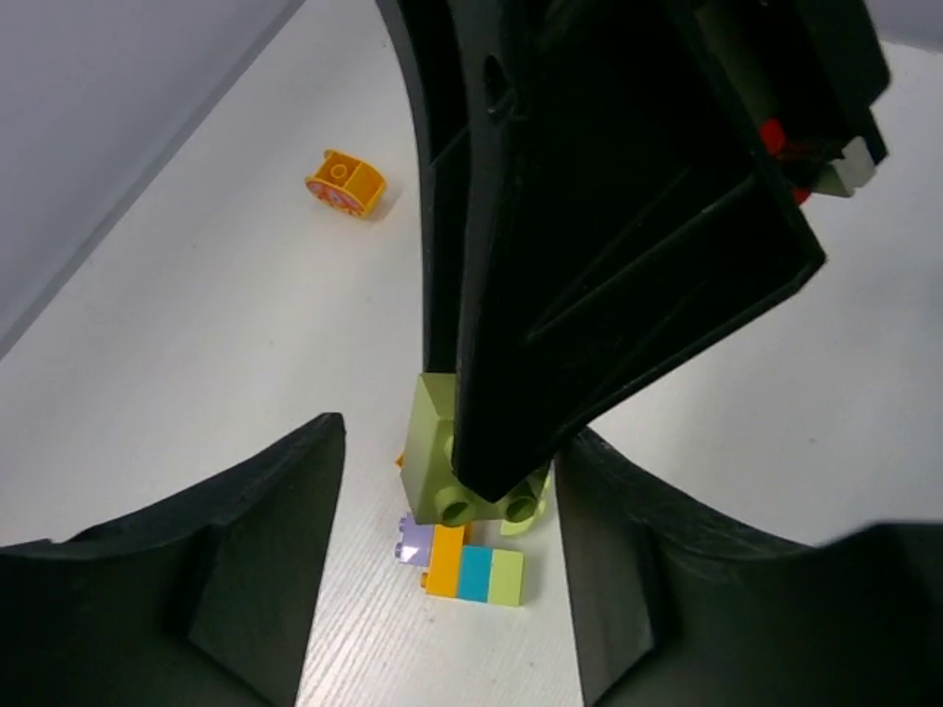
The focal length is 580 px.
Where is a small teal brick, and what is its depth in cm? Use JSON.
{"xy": [476, 558], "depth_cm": 35.0}
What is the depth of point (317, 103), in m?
0.554
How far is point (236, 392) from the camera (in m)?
0.449
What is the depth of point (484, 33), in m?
0.082
